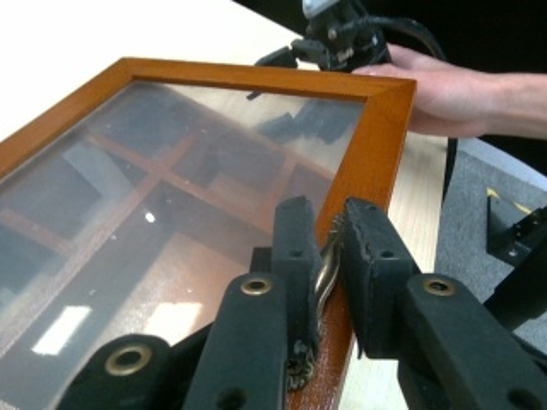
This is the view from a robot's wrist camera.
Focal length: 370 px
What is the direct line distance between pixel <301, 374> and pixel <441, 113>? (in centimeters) Looks like 28.4cm.
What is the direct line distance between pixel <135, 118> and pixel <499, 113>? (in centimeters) Looks like 28.8cm.
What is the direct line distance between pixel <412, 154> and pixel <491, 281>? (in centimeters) Looks like 134.4cm.
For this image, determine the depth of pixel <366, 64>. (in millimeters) The camera is 289mm from pixel <366, 64>.
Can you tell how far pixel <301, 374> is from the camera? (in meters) Close to 0.084m.
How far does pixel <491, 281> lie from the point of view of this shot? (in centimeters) That's 146.2cm.
